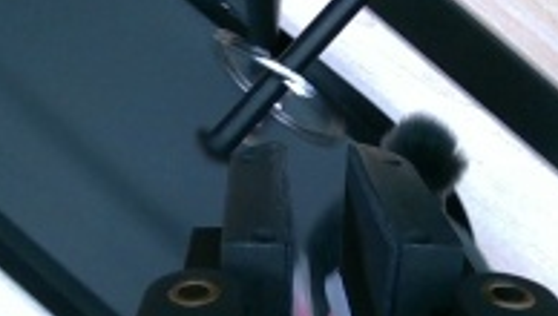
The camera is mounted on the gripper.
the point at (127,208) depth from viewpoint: 28.4 cm
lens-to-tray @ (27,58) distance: 28.9 cm
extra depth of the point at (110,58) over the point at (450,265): 21.5 cm
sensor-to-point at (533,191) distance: 29.2 cm
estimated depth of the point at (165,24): 29.3 cm
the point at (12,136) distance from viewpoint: 28.5 cm
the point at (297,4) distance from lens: 29.6 cm
